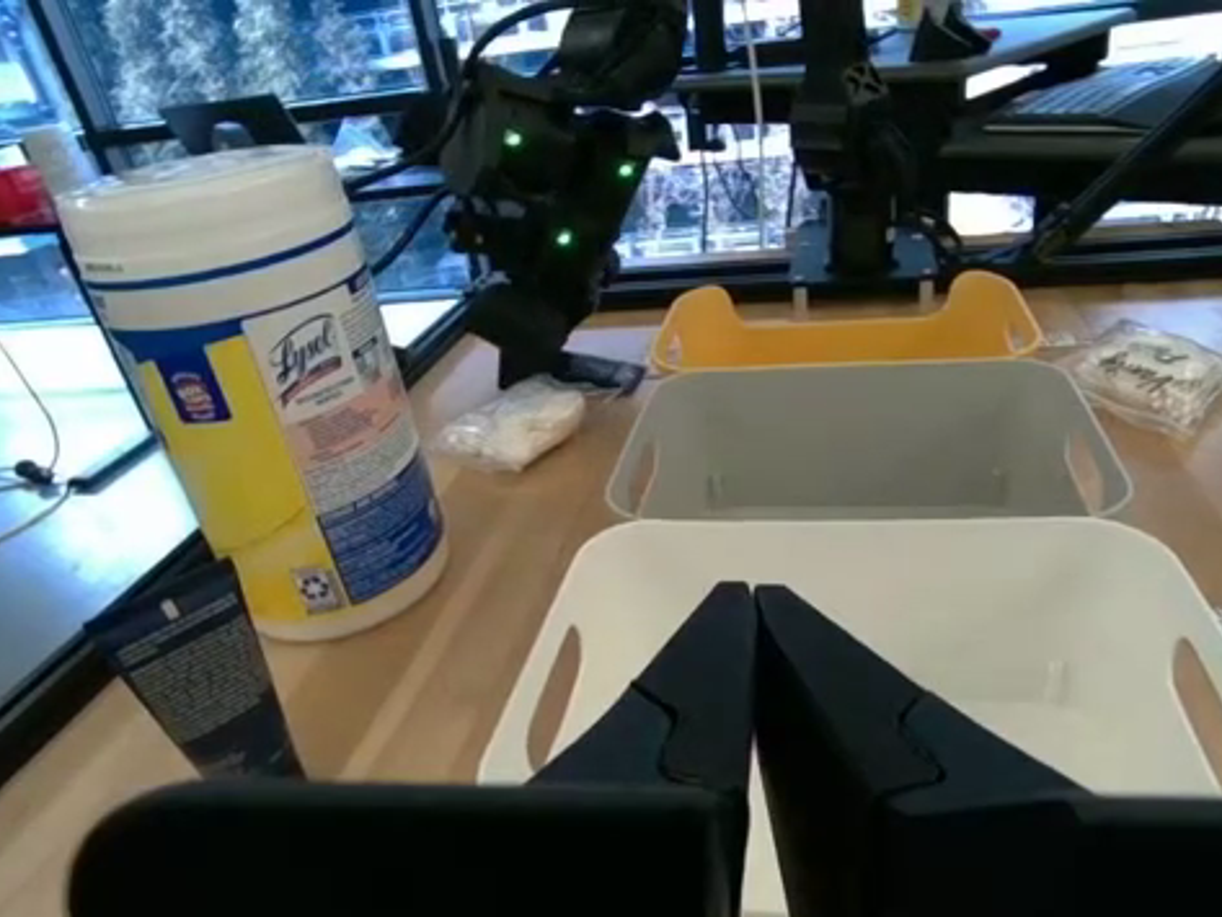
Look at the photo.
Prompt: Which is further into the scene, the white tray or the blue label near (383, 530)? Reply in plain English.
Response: That would be the blue label.

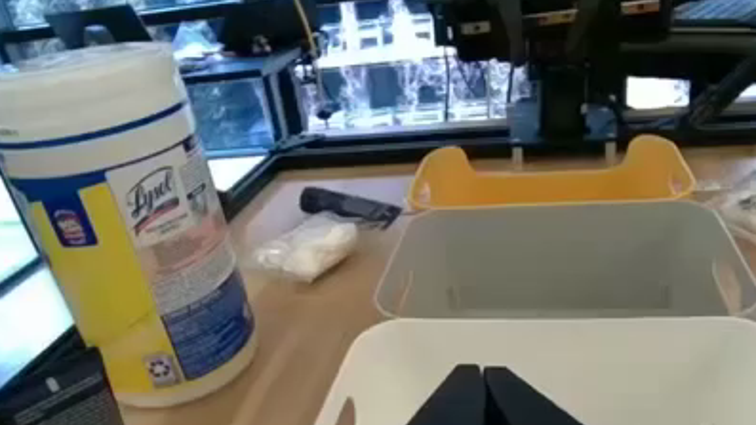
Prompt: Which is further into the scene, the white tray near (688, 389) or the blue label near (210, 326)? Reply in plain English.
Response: That would be the blue label.

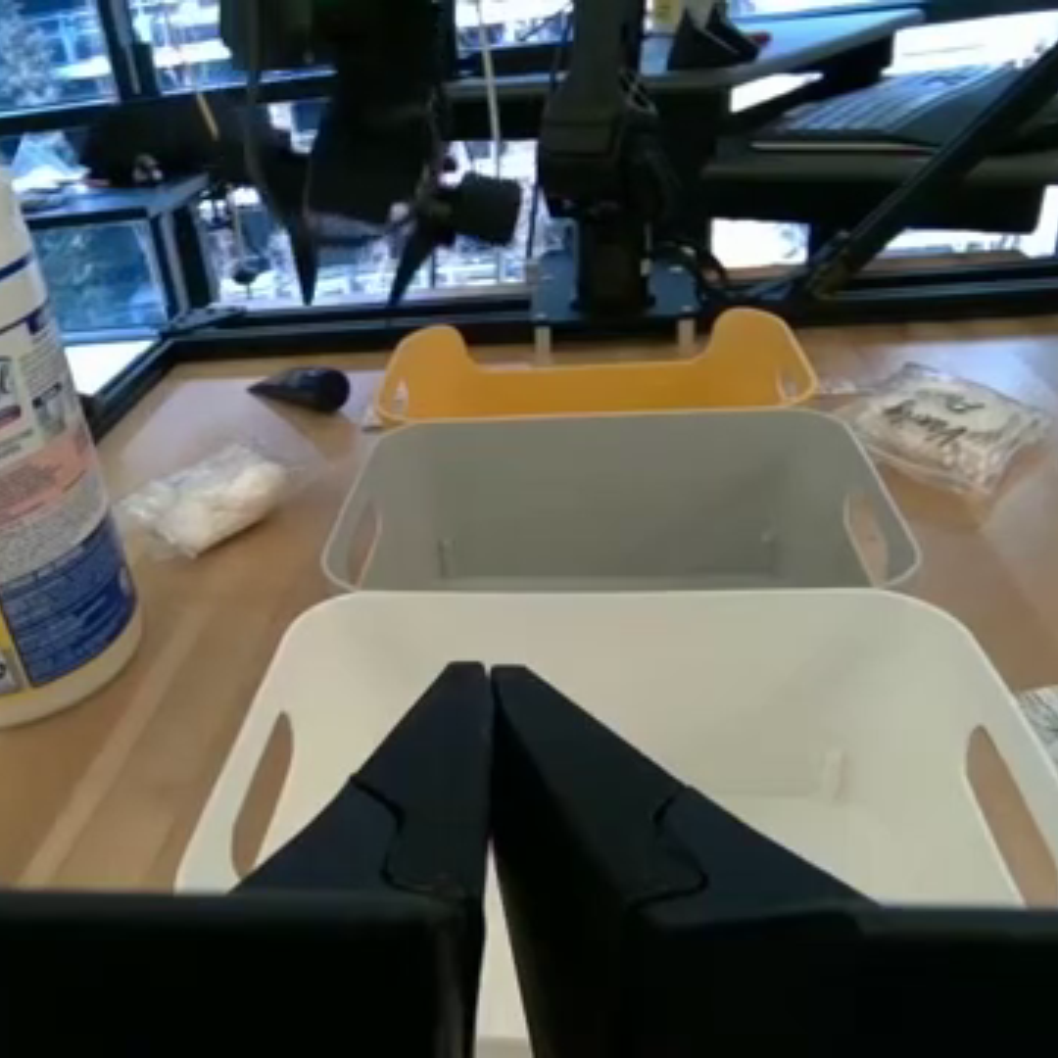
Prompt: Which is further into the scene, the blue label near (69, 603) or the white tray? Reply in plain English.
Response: That would be the blue label.

